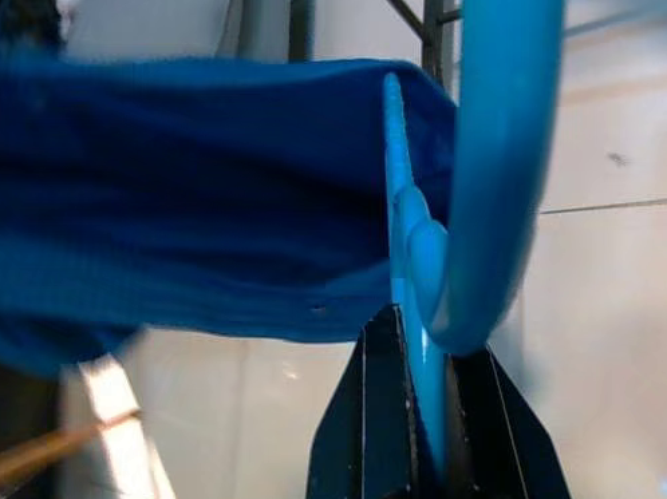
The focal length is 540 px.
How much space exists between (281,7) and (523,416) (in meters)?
0.985

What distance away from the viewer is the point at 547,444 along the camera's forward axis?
70 mm

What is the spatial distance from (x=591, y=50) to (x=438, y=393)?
88.9 centimetres

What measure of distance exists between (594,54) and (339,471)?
89.8cm

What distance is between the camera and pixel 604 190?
0.753 m

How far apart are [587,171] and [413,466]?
80.6 cm

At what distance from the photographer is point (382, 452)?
6.7cm

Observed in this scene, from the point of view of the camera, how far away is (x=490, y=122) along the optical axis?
2.75 inches

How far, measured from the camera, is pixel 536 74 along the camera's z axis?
0.068m

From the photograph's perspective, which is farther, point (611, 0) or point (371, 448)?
point (611, 0)

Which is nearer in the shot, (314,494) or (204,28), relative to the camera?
(314,494)

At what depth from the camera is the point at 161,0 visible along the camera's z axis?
33.09 inches

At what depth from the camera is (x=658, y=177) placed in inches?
28.27

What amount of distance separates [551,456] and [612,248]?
75.6cm

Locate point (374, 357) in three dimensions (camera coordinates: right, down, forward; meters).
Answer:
(0.006, 0.016, 0.078)

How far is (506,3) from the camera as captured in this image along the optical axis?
0.223 feet

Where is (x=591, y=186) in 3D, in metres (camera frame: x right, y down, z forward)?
(0.375, -0.091, 0.764)

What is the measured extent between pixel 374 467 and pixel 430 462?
10 millimetres

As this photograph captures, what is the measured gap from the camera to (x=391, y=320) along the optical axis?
0.084 metres

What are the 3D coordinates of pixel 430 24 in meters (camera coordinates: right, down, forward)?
(0.146, -0.338, 0.806)
